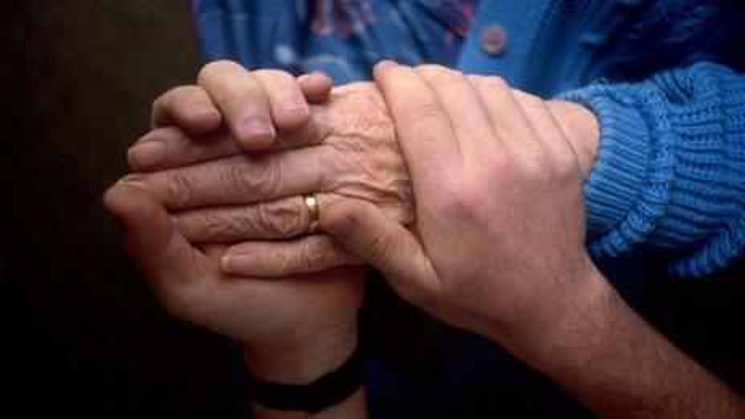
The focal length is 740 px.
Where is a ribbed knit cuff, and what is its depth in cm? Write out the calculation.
Position in the image: (614, 161)
Endpoints: (601, 87), (614, 254)
Apparent span = √((614 − 601)² + (254 − 87)²) = 168 px
Physical span ≈ 7.7 cm
Distance from the camera = focal length × physical span / apparent span = 740 × 7.7 / 168 = 33.9 cm
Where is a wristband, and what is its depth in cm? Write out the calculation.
Position in the image: (312, 390)
Endpoints: (252, 400), (363, 376)
Apparent span = √((363 − 252)² + (400 − 376)²) = 114 px
Physical span ≈ 5.6 cm
Distance from the camera = focal length × physical span / apparent span = 740 × 5.6 / 114 = 36.4 cm
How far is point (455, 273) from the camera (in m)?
0.298
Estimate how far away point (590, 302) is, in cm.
32.2
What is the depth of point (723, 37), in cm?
40.4
